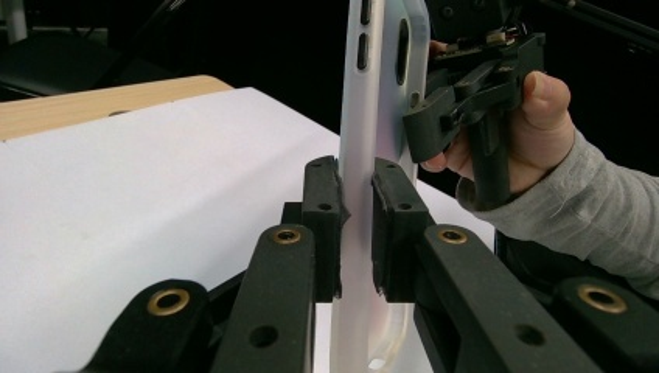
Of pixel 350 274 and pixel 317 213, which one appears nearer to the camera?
pixel 317 213

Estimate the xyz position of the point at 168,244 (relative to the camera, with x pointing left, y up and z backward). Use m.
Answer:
(0.139, -0.051, -0.292)

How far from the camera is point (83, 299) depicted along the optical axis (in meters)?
0.231

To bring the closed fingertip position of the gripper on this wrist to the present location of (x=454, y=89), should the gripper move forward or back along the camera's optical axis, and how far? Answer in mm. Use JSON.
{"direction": "forward", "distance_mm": 61}

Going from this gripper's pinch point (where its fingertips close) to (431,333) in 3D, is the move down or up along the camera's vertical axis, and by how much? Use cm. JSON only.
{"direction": "down", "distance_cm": 2.9}

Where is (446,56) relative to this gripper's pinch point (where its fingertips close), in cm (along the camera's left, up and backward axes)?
(-6.8, 8.7, -10.9)

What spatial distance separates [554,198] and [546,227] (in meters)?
0.030

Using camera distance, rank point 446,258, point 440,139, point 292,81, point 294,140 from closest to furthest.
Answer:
1. point 446,258
2. point 440,139
3. point 294,140
4. point 292,81

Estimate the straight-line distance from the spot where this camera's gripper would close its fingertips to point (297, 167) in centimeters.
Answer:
36.6

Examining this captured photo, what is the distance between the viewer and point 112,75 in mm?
722

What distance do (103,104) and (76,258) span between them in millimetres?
284

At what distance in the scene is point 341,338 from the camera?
109mm

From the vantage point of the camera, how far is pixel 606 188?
0.258 m

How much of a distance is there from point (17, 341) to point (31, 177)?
0.512ft

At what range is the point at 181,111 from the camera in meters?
0.472

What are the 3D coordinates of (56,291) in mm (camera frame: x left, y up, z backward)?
(186, -72, -229)

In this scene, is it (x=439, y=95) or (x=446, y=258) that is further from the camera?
(x=439, y=95)

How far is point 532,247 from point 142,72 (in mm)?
1043

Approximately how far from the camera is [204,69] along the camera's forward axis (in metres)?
1.328

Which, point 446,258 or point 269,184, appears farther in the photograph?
point 269,184

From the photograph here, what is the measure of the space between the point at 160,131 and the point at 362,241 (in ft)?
1.277

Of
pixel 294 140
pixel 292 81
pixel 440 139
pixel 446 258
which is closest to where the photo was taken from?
pixel 446 258

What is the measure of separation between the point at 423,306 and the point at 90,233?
0.953 ft

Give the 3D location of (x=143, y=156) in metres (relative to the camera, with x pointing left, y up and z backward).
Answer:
(0.203, 0.033, -0.370)

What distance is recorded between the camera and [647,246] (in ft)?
0.899

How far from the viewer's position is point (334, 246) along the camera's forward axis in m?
0.081

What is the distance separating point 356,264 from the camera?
4.19 inches
